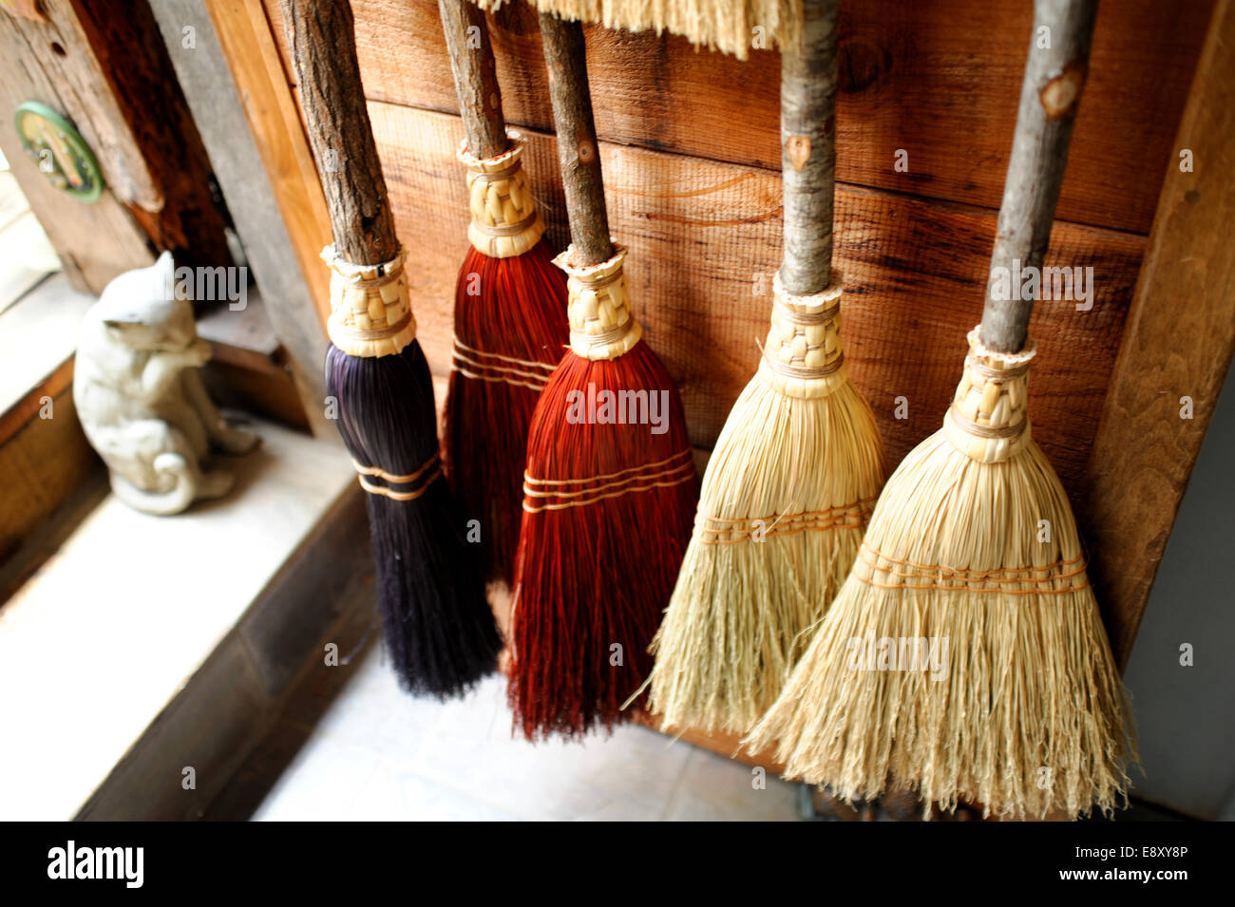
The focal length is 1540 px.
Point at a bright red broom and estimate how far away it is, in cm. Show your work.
Pixel: (594, 464)
Edges: (579, 29), (594, 726)
Span in the image = √((594 − 579)² + (726 − 29)²) = 697 px
Real span ≈ 60.6 cm
Distance from the camera = focal length × real span ÷ span in the image = 1540 × 60.6 ÷ 697 = 133.9 cm
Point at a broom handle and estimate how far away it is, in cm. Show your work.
Pixel: (577, 141)
Edges: (555, 17), (594, 262)
Span in the image = √((594 − 555)² + (262 − 17)²) = 248 px
Real span ≈ 19.0 cm
Distance from the camera = focal length × real span ÷ span in the image = 1540 × 19.0 ÷ 248 = 118.0 cm
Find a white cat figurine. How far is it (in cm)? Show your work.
Pixel: (149, 392)
Edges: (123, 274), (177, 511)
Span in the image = √((177 − 123)² + (511 − 274)²) = 243 px
Real span ≈ 26.5 cm
Distance from the camera = focal length × real span ÷ span in the image = 1540 × 26.5 ÷ 243 = 167.9 cm
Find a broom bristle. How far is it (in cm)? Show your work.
Pixel: (987, 623)
Edges: (942, 804), (972, 334)
Span in the image = √((972 − 942)² + (804 − 334)²) = 471 px
Real span ≈ 37.8 cm
Distance from the camera = focal length × real span ÷ span in the image = 1540 × 37.8 ÷ 471 = 123.6 cm
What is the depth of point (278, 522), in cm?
174.5
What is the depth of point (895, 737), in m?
1.28
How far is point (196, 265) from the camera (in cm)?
175.7
